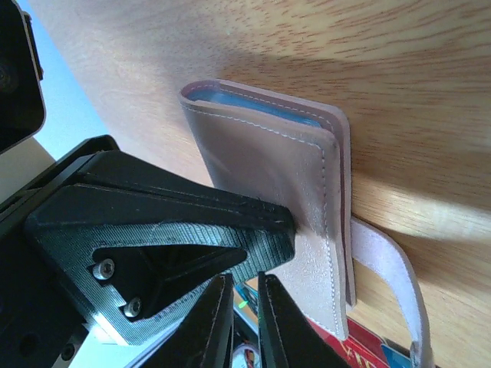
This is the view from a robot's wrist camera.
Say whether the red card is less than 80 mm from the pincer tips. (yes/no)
No.
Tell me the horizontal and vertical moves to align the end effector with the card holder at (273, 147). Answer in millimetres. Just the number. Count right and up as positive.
[8, 42]
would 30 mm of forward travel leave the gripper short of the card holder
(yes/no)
No.
